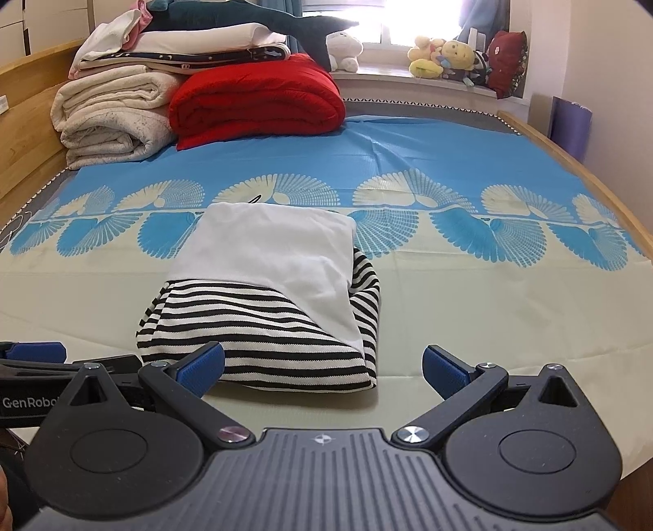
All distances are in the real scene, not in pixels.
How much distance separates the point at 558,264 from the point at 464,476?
590 mm

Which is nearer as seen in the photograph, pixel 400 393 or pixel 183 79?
pixel 400 393

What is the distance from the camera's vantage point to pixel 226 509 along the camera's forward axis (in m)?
0.037

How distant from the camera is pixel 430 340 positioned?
361mm

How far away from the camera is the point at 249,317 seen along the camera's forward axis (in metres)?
0.316

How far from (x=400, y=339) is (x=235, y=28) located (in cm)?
105.2

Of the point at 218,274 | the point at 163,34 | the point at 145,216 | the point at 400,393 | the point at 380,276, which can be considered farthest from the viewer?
the point at 163,34

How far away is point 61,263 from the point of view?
0.505m

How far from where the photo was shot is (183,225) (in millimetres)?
575

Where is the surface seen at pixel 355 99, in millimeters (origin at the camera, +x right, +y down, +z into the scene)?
(155, -821, 1264)

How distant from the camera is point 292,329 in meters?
0.312

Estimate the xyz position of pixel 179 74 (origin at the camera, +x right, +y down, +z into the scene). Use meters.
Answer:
(-0.519, -0.724, 0.845)

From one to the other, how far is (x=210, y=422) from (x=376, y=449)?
38mm

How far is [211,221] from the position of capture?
0.436 metres

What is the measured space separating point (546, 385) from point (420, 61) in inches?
61.01

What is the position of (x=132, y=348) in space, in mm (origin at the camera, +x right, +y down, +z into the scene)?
(-267, 103, 361)

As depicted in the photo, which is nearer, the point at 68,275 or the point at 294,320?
the point at 294,320

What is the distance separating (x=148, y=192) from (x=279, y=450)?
0.832 metres

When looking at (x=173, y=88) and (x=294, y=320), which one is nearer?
(x=294, y=320)

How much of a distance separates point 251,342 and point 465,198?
56.1 centimetres

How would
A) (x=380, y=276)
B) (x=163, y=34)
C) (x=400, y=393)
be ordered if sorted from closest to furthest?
(x=400, y=393)
(x=380, y=276)
(x=163, y=34)

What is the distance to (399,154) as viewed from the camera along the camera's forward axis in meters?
0.792

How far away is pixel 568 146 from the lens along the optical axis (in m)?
0.960
